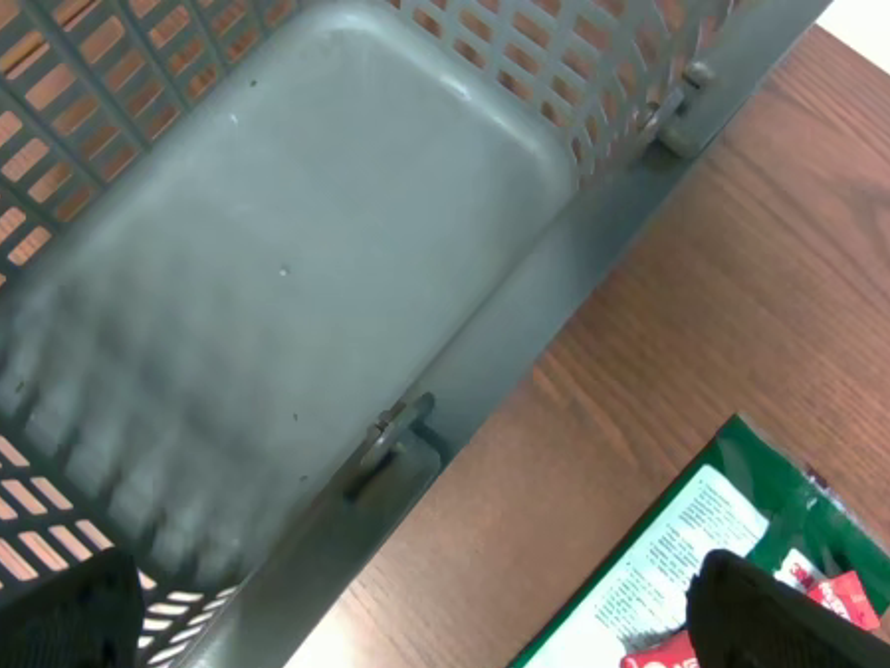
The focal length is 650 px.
Which side of the fingers is the basket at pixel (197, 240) on, and how far over, in m? Round it. From here, 0.14 m to the left.
Distance from the jaw tips to the basket along the approach axis, in m? Round it. Around 0.34 m forward.
